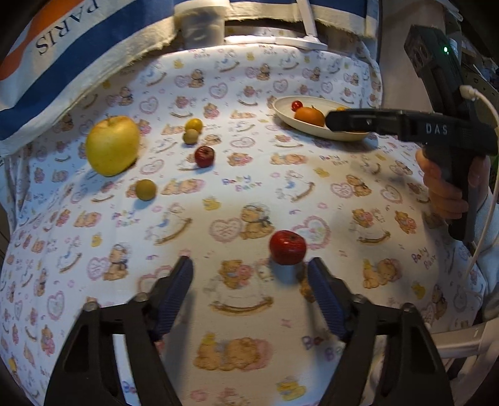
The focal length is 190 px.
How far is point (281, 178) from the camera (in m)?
0.205
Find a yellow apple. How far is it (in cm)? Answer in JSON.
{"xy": [113, 141], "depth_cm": 18.7}
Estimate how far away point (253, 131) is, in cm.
28.7
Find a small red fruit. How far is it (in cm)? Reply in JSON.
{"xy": [288, 245], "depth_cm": 12.2}
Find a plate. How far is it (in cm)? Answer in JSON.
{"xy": [321, 133], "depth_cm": 24.8}
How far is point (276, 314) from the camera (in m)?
0.112
